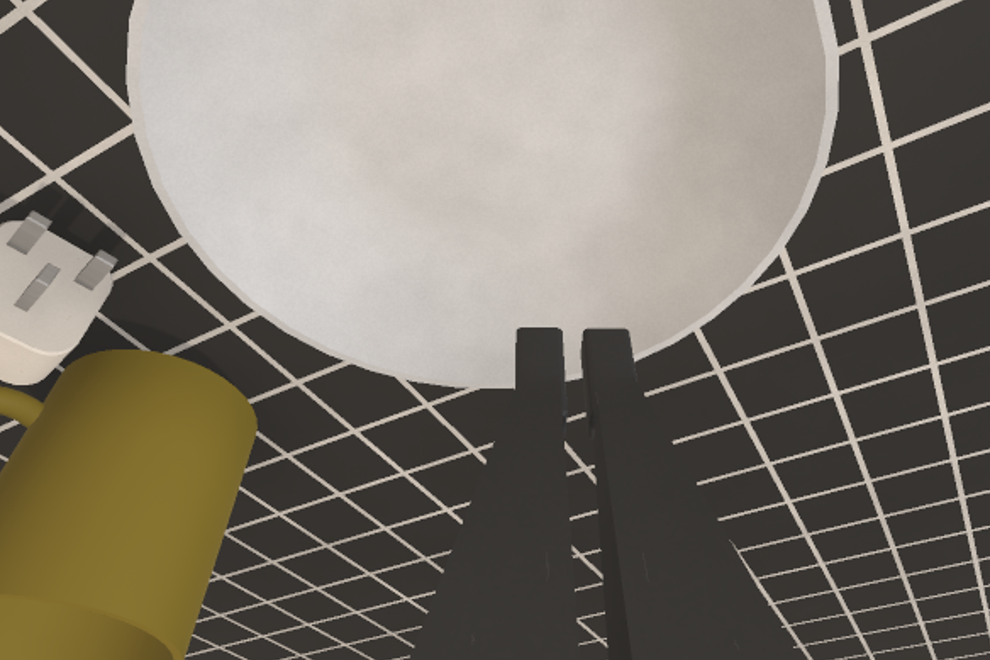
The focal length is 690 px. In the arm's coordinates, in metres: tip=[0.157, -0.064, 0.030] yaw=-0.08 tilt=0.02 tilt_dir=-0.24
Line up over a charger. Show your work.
Charger: at (21, 318)
Spot straight below the gripper: (545, 66)
Gap right in the picture ≈ -0.162 m
Gap up in the picture ≈ -0.069 m
Picture right, in the arm's axes = (cos(yaw), sin(yaw)) = (cos(-0.08), sin(-0.08)) = (0.997, -0.080)
Picture up, in the arm's axes = (-sin(yaw), cos(yaw)) = (0.080, 0.997)
Move = gap right * picture right + gap up * picture up = -0.162 * (0.997, -0.080) + (-0.069) * (0.080, 0.997) = (-0.167, -0.056) m
Target = tip + move = (0.157, -0.064) + (-0.167, -0.056) = (-0.010, -0.120) m
Length of the move = sqrt((-0.167)^2 + (-0.056)^2) = 0.176 m
Lined up before the move (within 0.02 m)? 0.176 >= 0.02, so no
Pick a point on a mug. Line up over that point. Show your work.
Mug: at (104, 520)
Spot straight below the gripper: (545, 66)
Gap right in the picture ≈ -0.143 m
Gap up in the picture ≈ -0.129 m
Picture right, in the arm's axes = (cos(yaw), sin(yaw)) = (cos(-0.08), sin(-0.08)) = (0.997, -0.080)
Picture up, in the arm's axes = (-sin(yaw), cos(yaw)) = (0.080, 0.997)
Move = gap right * picture right + gap up * picture up = -0.143 * (0.997, -0.080) + (-0.129) * (0.080, 0.997) = (-0.153, -0.117) m
Target = tip + move = (0.157, -0.064) + (-0.153, -0.117) = (0.004, -0.181) m
Length of the move = sqrt((-0.153)^2 + (-0.117)^2) = 0.193 m
Lined up before the move (within 0.02 m)? 0.193 >= 0.02, so no
